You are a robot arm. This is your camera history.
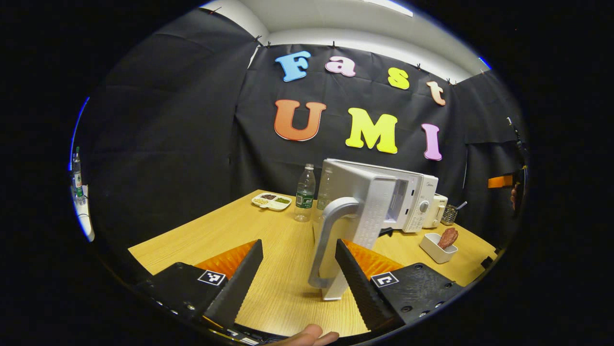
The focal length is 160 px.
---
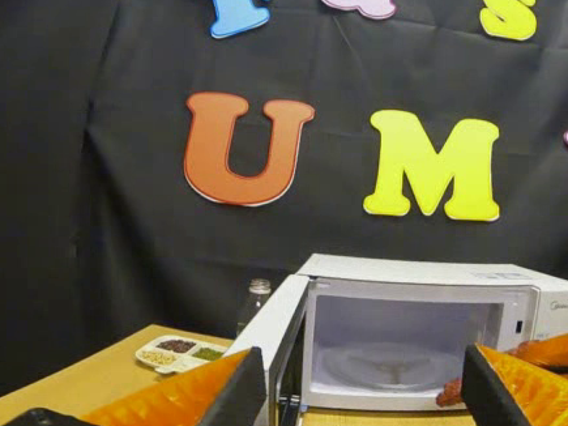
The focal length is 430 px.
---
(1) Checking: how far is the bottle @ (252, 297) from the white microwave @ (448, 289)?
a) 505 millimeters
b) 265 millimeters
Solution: b) 265 millimeters
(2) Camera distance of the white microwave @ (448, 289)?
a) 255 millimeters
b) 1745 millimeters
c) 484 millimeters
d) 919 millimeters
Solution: c) 484 millimeters
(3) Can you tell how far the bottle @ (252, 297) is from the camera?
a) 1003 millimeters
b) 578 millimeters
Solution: b) 578 millimeters
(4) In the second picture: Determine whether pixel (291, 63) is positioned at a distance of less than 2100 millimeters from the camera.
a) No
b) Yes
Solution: b) Yes
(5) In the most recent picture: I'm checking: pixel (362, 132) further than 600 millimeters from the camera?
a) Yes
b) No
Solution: a) Yes
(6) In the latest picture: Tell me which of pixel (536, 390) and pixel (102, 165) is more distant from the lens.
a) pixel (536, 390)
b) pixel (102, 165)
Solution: b) pixel (102, 165)
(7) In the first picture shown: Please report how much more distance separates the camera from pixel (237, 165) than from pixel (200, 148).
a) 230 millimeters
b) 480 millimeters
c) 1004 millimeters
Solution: a) 230 millimeters
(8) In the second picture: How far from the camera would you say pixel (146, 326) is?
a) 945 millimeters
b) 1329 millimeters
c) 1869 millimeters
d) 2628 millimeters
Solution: a) 945 millimeters
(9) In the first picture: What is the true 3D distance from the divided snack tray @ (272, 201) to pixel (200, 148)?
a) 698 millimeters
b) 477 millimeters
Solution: b) 477 millimeters
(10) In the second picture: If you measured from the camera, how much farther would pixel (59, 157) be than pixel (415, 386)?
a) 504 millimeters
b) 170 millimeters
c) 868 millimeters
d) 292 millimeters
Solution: d) 292 millimeters
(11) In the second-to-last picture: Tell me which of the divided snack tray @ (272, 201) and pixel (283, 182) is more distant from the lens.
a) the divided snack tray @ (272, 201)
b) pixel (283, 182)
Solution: b) pixel (283, 182)
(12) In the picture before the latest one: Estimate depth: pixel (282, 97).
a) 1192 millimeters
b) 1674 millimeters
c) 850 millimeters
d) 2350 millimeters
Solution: c) 850 millimeters
